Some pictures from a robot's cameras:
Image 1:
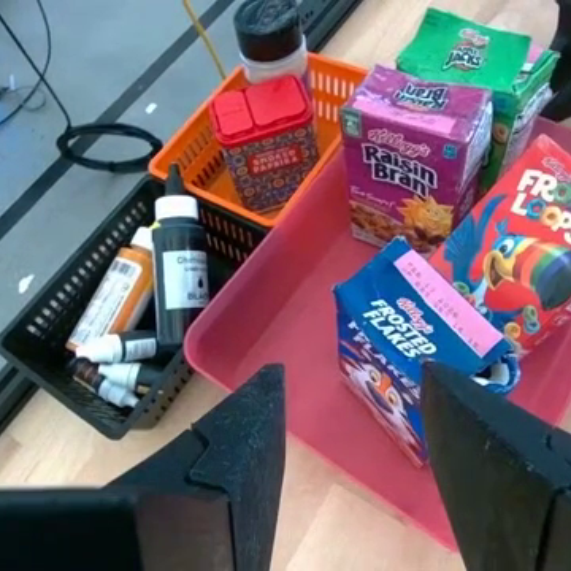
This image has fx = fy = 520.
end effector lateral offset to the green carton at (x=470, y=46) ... 82 mm right
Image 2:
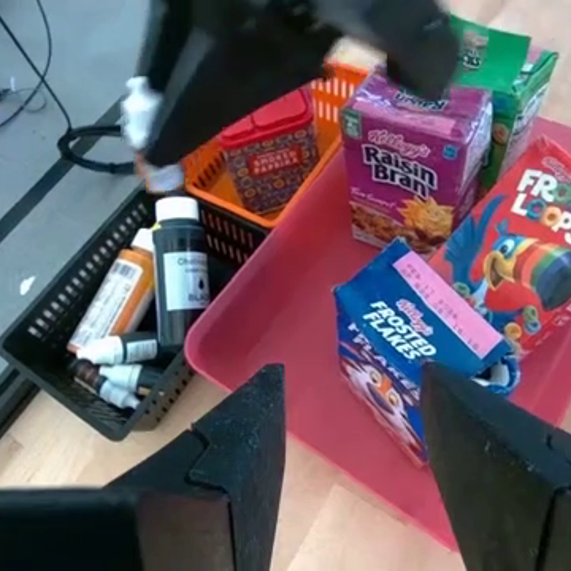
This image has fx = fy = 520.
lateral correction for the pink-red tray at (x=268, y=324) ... Left
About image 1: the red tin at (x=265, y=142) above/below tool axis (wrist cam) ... 32 mm up
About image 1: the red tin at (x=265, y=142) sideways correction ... 35 mm left
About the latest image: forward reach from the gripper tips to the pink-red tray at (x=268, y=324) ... 222 mm
